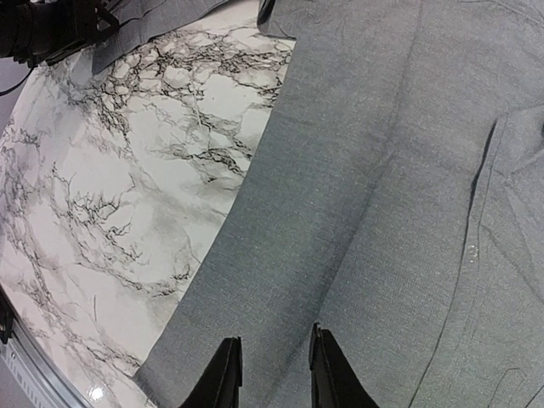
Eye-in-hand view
closer: the point at 33,274 or the point at 476,348 - The point at 476,348.
the point at 220,304 camera depth - 22cm.
depth to the point at 235,83 - 25cm.
the point at 444,310 vs the point at 332,381 closest - The point at 332,381.
range to the point at 403,316 - 18cm.
line length the point at 220,304 to the point at 403,316 - 14cm.
